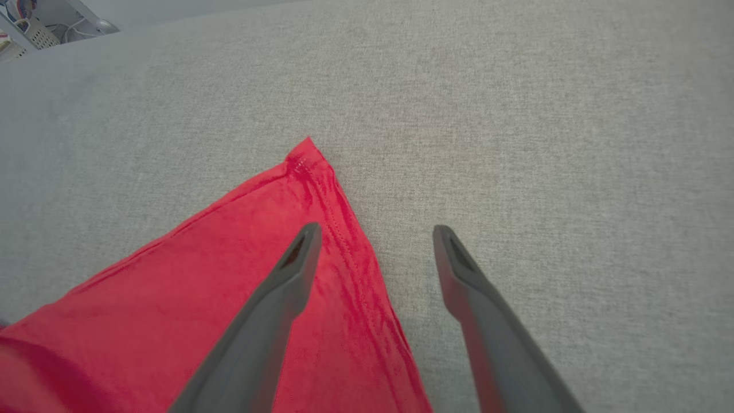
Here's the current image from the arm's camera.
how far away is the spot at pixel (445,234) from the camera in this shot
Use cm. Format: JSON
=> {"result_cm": 9.8}
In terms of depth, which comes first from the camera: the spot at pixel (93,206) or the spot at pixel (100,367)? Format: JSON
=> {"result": "spot at pixel (100,367)"}
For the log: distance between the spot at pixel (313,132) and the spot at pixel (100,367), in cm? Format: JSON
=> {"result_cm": 19.3}
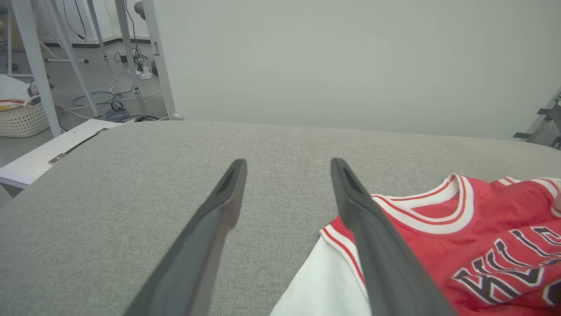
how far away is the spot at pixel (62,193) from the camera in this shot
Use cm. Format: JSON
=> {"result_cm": 25.9}
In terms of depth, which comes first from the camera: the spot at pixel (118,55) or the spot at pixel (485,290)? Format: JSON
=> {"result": "spot at pixel (485,290)"}
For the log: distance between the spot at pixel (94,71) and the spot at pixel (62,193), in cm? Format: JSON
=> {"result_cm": 202.7}
